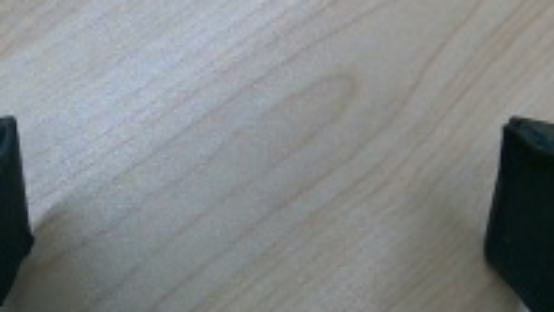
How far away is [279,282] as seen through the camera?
99mm

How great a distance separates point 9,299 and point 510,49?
0.338ft

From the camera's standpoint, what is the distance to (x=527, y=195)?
83 millimetres

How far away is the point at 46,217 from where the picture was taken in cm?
10.0

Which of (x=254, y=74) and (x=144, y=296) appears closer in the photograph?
(x=144, y=296)

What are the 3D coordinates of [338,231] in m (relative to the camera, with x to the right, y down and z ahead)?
(0.010, 0.013, 0.104)

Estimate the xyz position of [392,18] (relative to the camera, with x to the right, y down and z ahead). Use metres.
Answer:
(0.023, -0.027, 0.125)

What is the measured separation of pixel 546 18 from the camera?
0.129 m

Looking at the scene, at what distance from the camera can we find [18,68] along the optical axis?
0.367 feet

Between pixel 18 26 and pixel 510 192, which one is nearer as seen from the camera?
pixel 510 192

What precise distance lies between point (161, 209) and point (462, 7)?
73mm

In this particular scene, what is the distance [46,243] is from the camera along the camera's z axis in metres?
0.098

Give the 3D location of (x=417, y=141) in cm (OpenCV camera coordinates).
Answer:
(2.5, -0.2, 11.3)

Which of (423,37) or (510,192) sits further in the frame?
(423,37)

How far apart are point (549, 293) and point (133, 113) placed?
0.072m

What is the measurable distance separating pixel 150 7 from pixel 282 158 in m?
0.042

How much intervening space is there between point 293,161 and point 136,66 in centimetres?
3.5

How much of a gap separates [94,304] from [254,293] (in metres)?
0.026

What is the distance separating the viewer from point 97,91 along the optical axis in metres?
0.111

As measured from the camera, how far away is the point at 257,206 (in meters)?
0.105

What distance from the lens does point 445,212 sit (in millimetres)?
108
